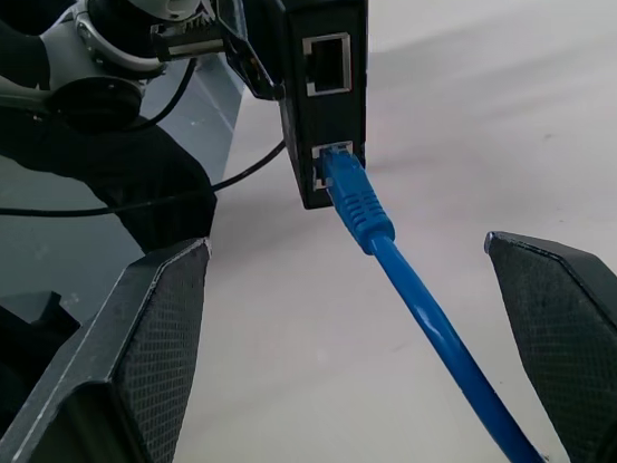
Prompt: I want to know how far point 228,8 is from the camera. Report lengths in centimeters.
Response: Approximately 14.3 cm.

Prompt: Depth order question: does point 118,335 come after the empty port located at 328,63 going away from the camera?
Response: No.

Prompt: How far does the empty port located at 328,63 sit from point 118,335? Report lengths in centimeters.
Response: Approximately 8.7 cm.

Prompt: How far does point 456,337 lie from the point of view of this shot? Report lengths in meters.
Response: Approximately 0.075 m.

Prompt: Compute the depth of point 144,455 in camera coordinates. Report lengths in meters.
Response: Approximately 0.064 m.

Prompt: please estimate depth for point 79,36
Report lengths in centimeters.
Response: Approximately 27.9 cm.

